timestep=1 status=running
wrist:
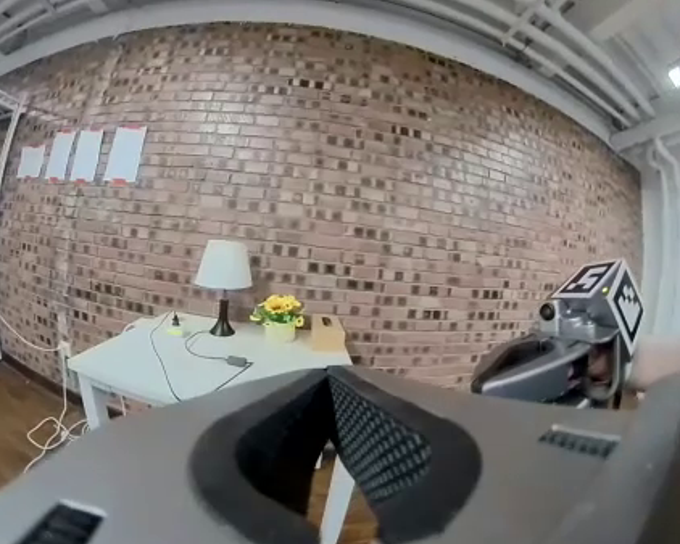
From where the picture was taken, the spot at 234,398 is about 7.6 cm away.
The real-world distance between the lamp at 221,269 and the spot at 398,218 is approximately 80.6 cm.
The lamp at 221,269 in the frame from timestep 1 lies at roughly 78.6 cm from the camera.
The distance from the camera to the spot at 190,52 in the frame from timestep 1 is 86.3 cm.
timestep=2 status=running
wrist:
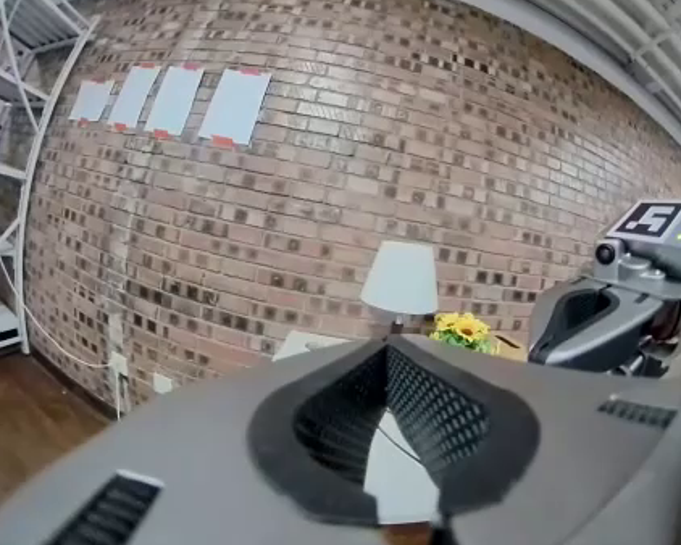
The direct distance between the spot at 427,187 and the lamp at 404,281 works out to 40.2 cm.
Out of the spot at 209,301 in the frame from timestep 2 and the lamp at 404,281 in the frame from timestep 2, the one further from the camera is the spot at 209,301 in the frame from timestep 2.
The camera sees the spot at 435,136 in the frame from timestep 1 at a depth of 111.5 cm.
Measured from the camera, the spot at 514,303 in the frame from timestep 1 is 127.7 cm away.
